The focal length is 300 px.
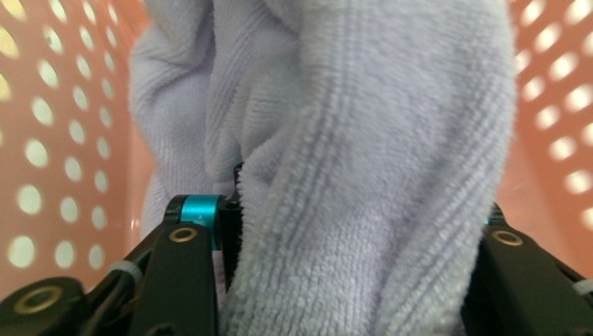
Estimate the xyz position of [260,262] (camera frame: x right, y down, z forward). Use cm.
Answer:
(-0.8, 2.0, 6.3)

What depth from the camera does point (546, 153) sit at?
13.5 centimetres

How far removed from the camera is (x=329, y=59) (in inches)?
2.39

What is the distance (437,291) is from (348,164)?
0.03 m

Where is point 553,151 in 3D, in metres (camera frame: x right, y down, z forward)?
(0.112, -0.007, 0.132)

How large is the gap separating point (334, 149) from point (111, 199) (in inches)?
4.68

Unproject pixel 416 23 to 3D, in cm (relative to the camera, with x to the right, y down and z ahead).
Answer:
(2.4, -3.0, 6.2)

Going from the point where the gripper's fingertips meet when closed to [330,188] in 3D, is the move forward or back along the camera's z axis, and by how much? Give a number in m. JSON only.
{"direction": "back", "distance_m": 0.051}

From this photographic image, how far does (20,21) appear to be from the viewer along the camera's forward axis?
0.10 m

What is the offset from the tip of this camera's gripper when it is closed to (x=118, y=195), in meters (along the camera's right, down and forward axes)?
(-0.092, 0.005, 0.026)

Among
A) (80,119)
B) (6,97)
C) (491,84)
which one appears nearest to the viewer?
(491,84)

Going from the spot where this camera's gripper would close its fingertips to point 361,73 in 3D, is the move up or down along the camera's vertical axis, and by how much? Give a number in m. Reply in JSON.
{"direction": "up", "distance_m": 0.026}

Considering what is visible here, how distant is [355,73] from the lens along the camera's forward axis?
0.06 m

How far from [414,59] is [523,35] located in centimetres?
11.8

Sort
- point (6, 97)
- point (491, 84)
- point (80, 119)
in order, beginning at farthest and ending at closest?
point (80, 119) → point (6, 97) → point (491, 84)

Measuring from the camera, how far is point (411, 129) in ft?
0.21

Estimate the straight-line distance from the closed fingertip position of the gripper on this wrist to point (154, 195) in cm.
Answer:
7.8

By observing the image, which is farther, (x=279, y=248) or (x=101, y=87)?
(x=101, y=87)

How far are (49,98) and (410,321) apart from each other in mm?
133

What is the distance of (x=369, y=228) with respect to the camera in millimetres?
64

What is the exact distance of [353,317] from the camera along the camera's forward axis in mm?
62

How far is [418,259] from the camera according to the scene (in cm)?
6.3

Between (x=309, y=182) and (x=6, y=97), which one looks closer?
(x=309, y=182)

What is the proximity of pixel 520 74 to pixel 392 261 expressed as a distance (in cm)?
13.2

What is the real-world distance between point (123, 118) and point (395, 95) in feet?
0.46

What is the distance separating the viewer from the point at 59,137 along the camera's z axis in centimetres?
11.0

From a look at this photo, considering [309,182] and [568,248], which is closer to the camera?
[309,182]
